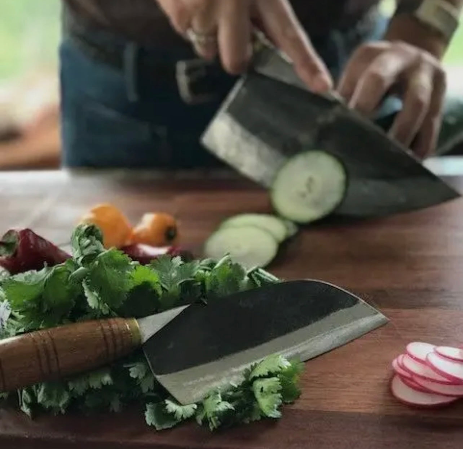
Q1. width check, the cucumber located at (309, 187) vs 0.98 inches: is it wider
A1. yes

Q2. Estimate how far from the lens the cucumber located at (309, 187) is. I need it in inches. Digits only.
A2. 43.7

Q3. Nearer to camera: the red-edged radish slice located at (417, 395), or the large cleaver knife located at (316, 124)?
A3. red-edged radish slice

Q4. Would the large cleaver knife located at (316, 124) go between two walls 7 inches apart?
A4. yes

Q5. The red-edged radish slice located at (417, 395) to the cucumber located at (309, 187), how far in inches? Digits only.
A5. 11.3

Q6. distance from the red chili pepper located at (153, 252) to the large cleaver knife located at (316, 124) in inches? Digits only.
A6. 7.5

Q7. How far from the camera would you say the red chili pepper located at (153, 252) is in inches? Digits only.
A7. 39.5

